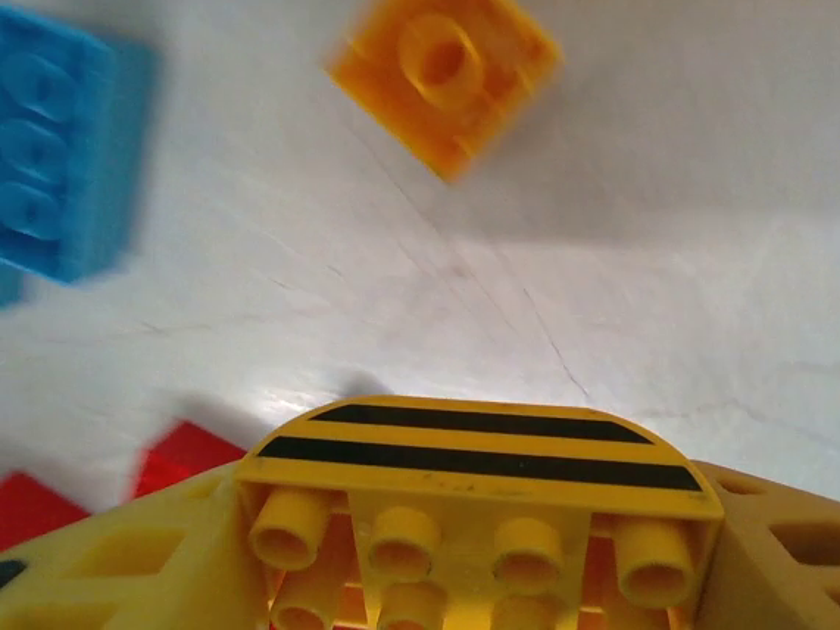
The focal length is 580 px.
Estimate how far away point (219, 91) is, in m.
0.154
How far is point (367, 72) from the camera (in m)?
0.107
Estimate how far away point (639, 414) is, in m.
0.161
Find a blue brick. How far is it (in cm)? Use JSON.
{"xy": [77, 86], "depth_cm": 13.7}
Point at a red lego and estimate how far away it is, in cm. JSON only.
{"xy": [34, 508], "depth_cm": 19.2}
